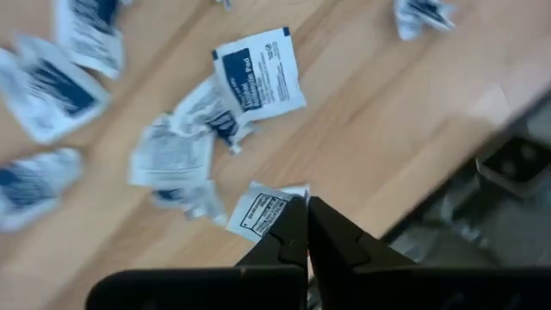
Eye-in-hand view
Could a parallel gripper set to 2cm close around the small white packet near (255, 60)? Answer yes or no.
no
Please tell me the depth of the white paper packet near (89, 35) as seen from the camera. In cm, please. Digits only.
13.4
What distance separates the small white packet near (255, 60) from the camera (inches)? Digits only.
6.2
